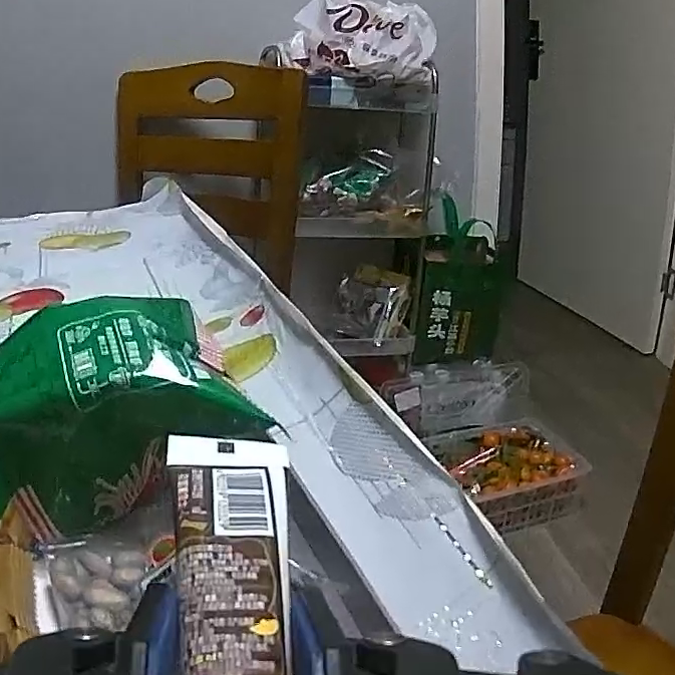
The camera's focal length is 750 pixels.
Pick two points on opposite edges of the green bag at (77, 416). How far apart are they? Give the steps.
Physical size ≈ 7.8 cm
Edges: (24, 324), (130, 508)
Size in pixels = √((130 - 24)² + (508 - 324)²) = 212 px
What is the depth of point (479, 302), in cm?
158.4
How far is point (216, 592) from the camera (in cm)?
14.7
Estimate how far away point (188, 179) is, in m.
1.492
